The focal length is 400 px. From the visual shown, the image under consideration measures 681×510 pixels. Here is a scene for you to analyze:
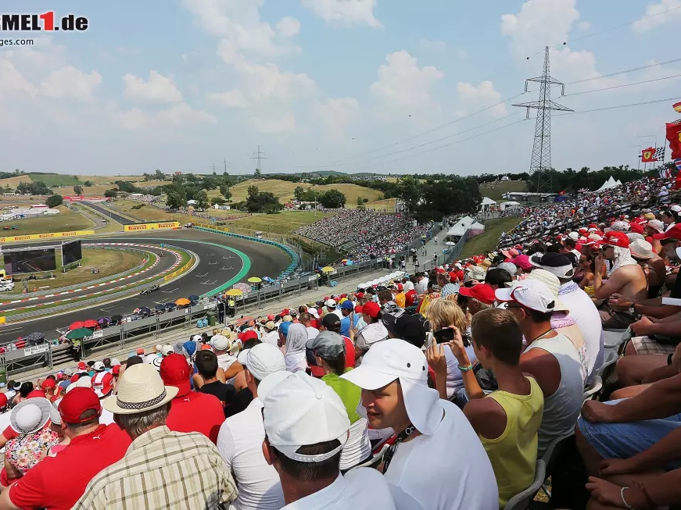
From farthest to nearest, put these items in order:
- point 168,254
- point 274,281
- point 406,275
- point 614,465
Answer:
1. point 168,254
2. point 274,281
3. point 406,275
4. point 614,465

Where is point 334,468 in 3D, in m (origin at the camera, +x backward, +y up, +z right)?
(-1.82, -0.98, -0.03)

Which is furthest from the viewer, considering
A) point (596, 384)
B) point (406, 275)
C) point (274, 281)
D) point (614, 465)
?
point (274, 281)

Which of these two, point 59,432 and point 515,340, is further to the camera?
point 59,432

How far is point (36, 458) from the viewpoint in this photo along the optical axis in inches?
163

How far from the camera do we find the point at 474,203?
2730 inches

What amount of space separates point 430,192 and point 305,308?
2220 inches

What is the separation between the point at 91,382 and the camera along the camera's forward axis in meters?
8.04

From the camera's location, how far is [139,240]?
217 ft

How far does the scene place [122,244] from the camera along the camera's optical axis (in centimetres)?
6349

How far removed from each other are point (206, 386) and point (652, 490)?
413 centimetres

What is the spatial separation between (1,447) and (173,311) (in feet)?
48.4

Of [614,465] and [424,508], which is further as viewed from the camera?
[614,465]

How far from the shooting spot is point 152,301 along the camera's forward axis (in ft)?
107

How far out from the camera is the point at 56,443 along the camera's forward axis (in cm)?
428

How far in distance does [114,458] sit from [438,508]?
2.40 metres

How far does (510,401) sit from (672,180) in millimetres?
35529

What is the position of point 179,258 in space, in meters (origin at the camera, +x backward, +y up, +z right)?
(-50.94, -0.52, -20.96)

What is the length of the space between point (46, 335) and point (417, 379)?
28294mm

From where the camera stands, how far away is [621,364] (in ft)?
12.3

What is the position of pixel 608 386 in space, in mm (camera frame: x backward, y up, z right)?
(-4034, -1312, 2673)

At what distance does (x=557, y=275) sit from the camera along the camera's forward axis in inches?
219

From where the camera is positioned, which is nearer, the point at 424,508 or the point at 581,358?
the point at 424,508
